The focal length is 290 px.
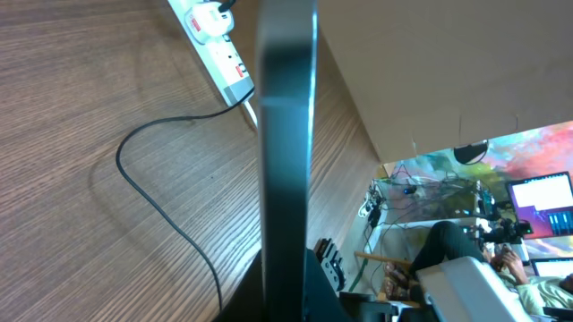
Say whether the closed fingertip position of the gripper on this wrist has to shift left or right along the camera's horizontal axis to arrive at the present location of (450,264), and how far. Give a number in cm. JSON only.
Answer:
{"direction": "right", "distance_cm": 6.9}

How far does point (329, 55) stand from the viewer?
76.4 centimetres

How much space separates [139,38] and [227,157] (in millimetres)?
200

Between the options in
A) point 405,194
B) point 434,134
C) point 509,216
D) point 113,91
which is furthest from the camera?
point 405,194

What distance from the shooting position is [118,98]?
34.5cm

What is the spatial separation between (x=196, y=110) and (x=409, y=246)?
2440 millimetres

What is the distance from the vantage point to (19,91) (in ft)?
0.910

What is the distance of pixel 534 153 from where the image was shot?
1.937 meters

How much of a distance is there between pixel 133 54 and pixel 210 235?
10.22 inches

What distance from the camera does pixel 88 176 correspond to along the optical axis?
0.306 m

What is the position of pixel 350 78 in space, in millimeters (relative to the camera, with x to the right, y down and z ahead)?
(172, -227, 786)

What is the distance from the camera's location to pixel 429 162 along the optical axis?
2.313 metres

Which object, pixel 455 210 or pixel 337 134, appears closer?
pixel 337 134

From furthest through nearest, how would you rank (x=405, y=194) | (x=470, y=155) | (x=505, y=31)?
1. (x=405, y=194)
2. (x=470, y=155)
3. (x=505, y=31)

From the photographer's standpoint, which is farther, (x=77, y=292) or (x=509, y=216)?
(x=509, y=216)

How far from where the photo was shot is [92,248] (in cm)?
29.6

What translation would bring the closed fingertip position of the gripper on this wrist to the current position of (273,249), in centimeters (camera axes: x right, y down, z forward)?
(-0.2, -1.6, -3.6)

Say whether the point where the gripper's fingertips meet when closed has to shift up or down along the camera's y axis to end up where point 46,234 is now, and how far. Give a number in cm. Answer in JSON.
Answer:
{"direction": "down", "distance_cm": 3.5}

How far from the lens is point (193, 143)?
16.11 inches

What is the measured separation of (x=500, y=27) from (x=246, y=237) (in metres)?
0.632

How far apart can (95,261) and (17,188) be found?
99mm

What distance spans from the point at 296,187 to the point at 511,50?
73.2 centimetres

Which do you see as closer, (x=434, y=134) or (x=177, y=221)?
(x=177, y=221)

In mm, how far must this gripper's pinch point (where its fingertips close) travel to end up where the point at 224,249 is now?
342

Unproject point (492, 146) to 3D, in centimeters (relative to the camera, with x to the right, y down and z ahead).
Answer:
(145.7, -11.2, 203.4)

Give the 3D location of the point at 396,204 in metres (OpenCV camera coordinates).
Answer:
(0.942, 0.366, 2.498)

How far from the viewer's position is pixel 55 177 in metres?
0.285
